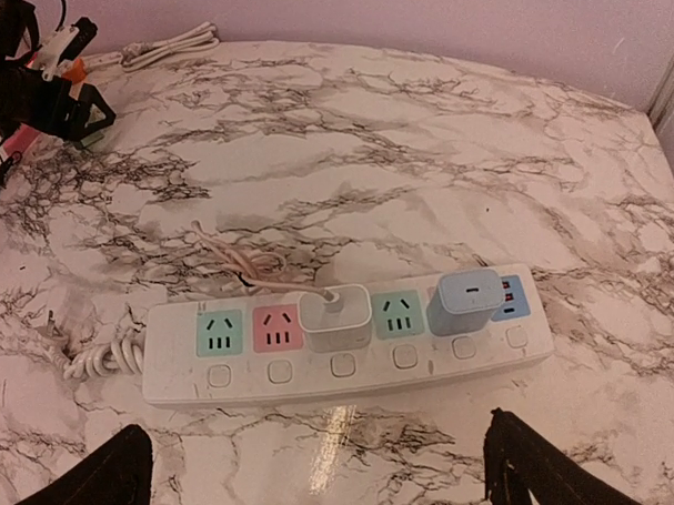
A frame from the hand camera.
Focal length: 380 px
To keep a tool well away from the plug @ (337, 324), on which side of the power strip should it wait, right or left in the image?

left

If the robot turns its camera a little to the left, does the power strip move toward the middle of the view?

yes

